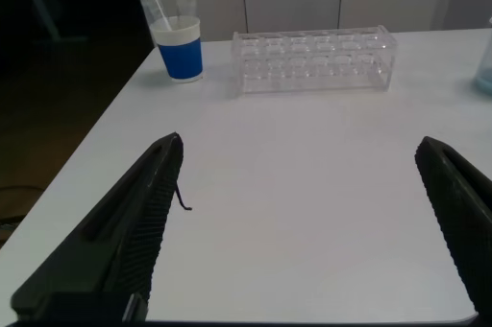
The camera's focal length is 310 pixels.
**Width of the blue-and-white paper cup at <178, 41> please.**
About 0.065 m, judging by the image.

